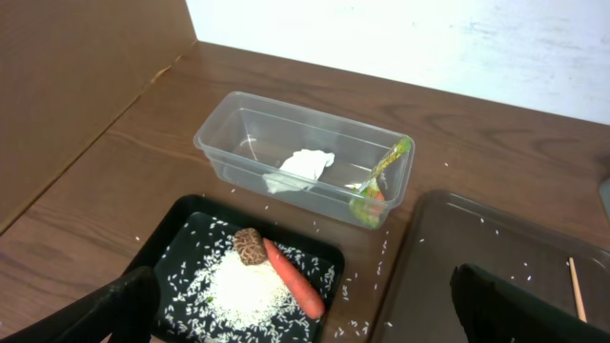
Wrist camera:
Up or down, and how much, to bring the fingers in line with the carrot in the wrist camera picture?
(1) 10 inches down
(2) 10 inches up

1

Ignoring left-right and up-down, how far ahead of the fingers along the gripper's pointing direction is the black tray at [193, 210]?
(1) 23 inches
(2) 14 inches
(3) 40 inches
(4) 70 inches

2

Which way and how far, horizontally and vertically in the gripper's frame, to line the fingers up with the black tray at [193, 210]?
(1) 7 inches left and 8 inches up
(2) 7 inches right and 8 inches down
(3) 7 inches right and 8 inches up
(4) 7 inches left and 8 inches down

4

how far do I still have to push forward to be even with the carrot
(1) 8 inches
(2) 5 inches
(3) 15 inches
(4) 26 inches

1

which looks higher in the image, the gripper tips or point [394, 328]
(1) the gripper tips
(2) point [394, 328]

1

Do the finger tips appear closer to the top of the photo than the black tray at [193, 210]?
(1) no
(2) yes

1

